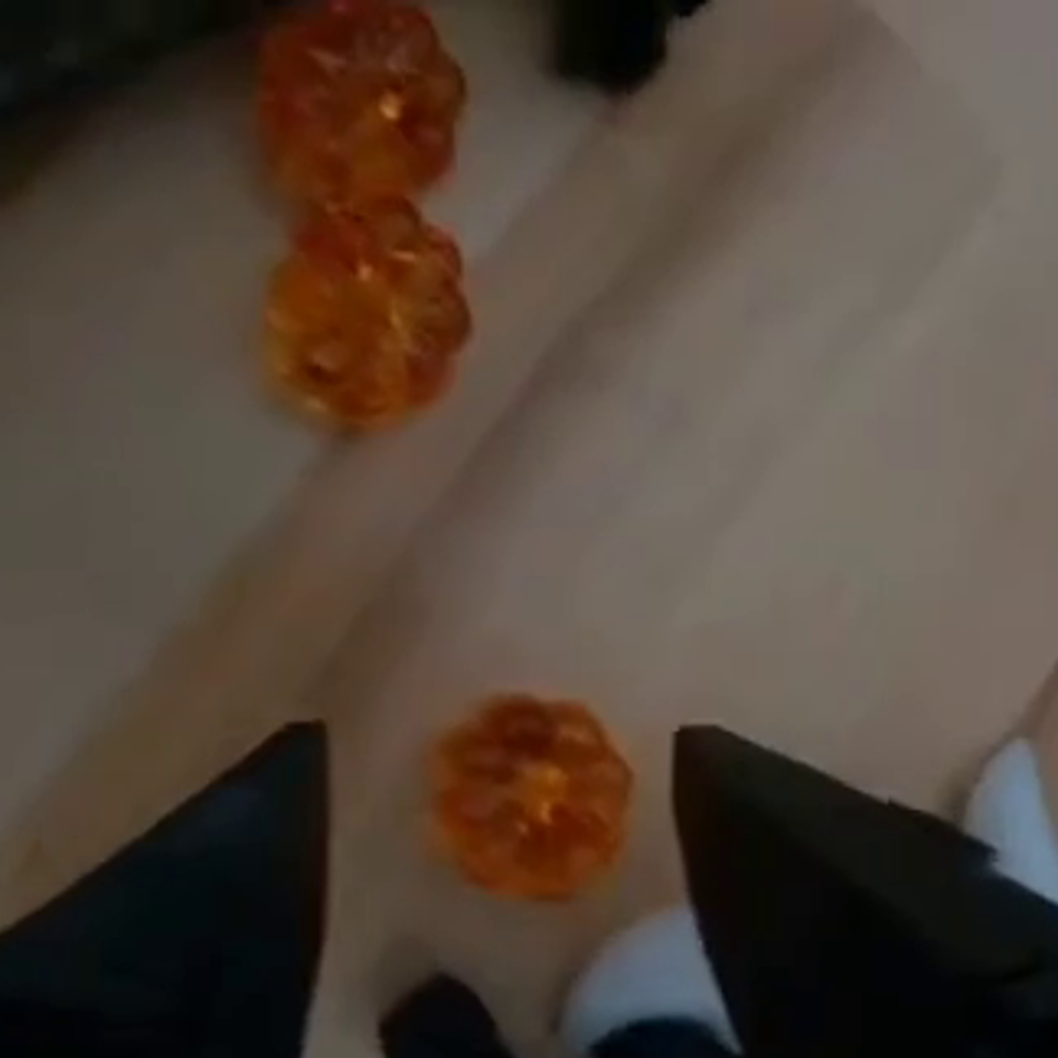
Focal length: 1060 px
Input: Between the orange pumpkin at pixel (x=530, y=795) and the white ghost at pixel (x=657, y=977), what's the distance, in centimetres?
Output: Approximately 2.9 centimetres.
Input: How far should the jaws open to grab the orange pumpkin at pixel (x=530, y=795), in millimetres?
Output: About 22 millimetres across.
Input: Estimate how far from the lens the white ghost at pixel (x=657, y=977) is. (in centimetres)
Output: It's 12.3 centimetres away.
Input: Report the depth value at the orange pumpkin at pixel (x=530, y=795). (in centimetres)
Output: It's roughly 11.6 centimetres from the lens.
